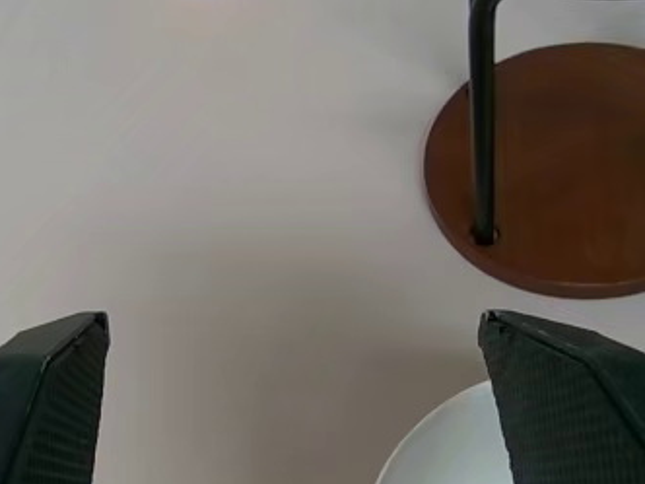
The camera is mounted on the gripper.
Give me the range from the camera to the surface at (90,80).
35.1cm.
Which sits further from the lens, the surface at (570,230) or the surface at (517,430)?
The surface at (570,230).
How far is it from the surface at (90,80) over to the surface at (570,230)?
21.9cm.
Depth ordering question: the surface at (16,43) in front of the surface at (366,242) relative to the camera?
No.
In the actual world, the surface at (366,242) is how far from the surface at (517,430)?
18.8cm.
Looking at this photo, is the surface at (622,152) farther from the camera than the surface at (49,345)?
Yes.
